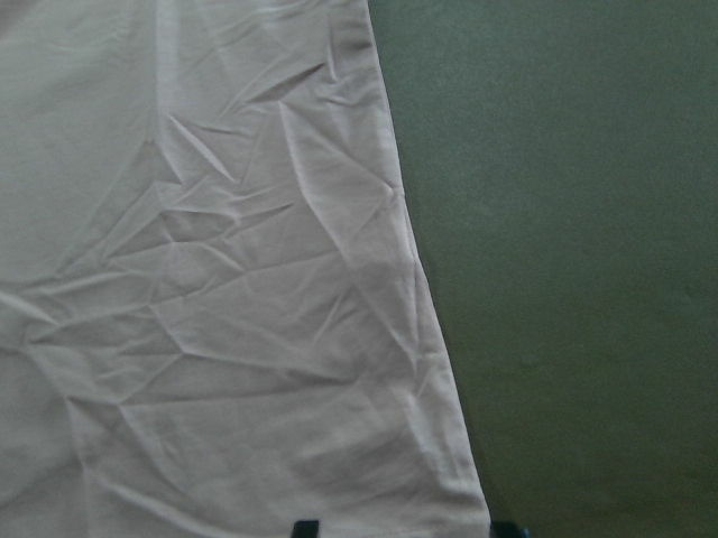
Looking at the spot at (348,183) and the spot at (487,413), the camera sits closer to the spot at (487,413).
The direct distance between the spot at (452,207) and the spot at (487,413) works out to 0.08 m.
The spot at (452,207) appears at a camera distance of 0.22 m.
The range from the camera to the spot at (38,342) is 0.22 m.
As the crow flies, the spot at (348,183) to the spot at (361,502) is 0.13 m.
